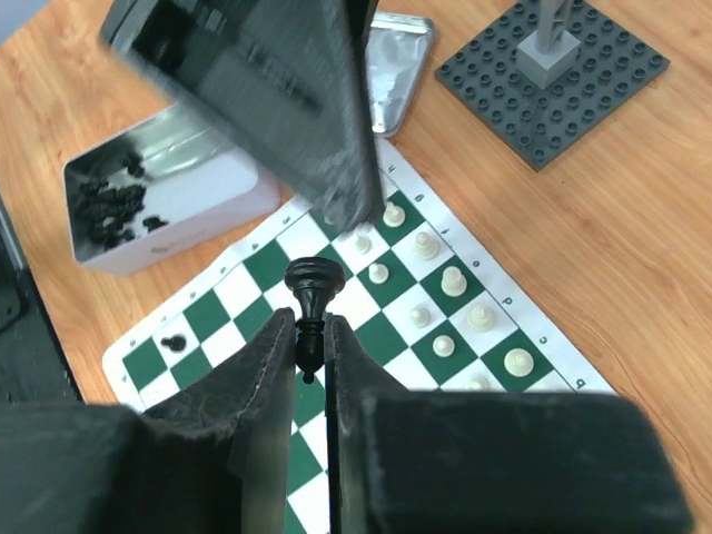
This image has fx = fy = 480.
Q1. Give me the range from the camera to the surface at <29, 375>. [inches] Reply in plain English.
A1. Looking through the camera, the surface at <29, 375> is about 17.8 inches away.

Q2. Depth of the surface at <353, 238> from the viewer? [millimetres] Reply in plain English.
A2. The depth of the surface at <353, 238> is 408 millimetres.

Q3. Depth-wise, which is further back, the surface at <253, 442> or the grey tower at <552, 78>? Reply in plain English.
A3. For the surface at <253, 442> versus the grey tower at <552, 78>, the deeper object is the grey tower at <552, 78>.

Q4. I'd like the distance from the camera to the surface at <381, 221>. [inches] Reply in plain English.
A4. The depth of the surface at <381, 221> is 16.0 inches.

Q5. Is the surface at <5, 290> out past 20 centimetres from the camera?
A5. Yes

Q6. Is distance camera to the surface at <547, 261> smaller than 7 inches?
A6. No

